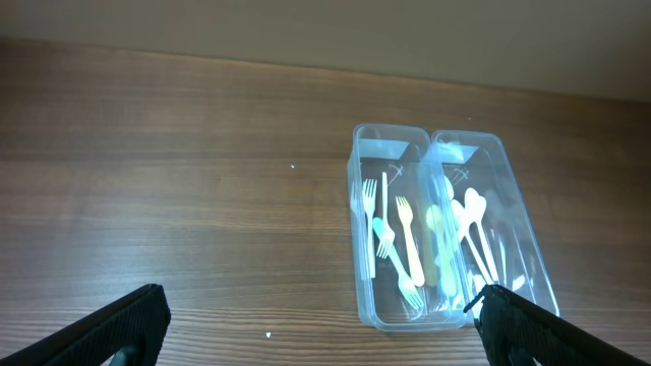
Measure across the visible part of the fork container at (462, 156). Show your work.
Real span ≈ 31.5 cm
Edge pixels: (444, 131), (459, 326)
Span in pixels = √((459 − 444)² + (326 − 131)²) = 196 px
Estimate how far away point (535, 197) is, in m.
0.65
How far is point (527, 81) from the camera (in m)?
0.78
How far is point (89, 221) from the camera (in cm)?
50.1
